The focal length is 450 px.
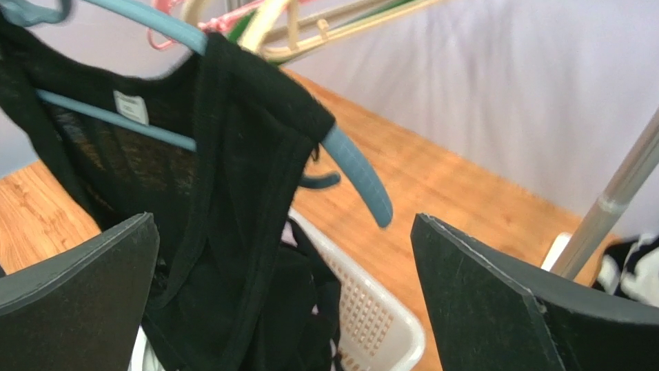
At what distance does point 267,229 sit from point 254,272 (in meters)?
0.039

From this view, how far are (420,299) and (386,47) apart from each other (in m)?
0.464

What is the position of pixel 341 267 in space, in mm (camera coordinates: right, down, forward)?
(13, 100, 551)

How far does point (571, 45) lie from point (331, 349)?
52.7cm

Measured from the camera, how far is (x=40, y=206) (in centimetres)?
70.9

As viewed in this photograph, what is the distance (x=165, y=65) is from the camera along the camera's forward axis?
3.196ft

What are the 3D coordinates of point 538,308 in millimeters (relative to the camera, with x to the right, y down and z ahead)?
(35, 21, 79)

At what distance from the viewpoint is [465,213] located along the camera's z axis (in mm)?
763

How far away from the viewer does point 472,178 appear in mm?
824

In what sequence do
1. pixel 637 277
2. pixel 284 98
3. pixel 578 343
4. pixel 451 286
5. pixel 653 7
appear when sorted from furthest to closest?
pixel 637 277, pixel 653 7, pixel 284 98, pixel 451 286, pixel 578 343

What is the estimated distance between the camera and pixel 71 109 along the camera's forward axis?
10.62 inches

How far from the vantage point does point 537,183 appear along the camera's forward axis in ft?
2.604

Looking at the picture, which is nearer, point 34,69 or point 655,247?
point 34,69

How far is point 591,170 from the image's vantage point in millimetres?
720

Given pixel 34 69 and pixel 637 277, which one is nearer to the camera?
pixel 34 69

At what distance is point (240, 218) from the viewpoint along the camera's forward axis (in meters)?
0.236

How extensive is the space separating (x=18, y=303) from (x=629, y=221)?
0.832 metres

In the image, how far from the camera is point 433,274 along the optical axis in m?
0.133

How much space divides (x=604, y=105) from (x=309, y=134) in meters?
0.618

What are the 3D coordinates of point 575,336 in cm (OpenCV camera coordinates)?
(3.6, 2.2, 6.9)

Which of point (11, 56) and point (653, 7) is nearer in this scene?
point (11, 56)

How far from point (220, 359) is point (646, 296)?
1.765ft

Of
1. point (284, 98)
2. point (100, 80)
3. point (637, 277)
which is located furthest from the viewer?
point (637, 277)
